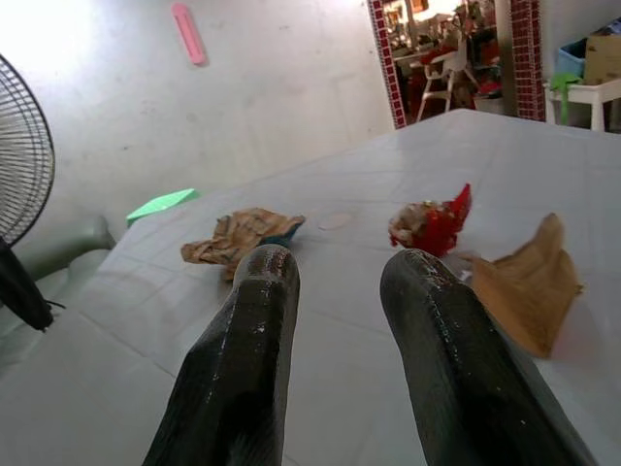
Estimate depth: the point at <36, 327>.
Approximately 0.811 metres.
How far away from the viewer does the point at <441, 319> sit?
Estimated at 0.071 metres.
Which of the point at <601, 373> and the point at <197, 282> is the camera farther from?
The point at <197, 282> is further.
Is the distance from the camera to the point at <241, 277> greater than the distance to the point at <232, 230>? True or false?
False.
What distance is the point at <484, 176> from the camera at?
The depth is 0.507 metres.
In three-dimensional space, how far apart are the point at <197, 282> and the point at <232, 230>?
About 0.076 metres, straight-line.
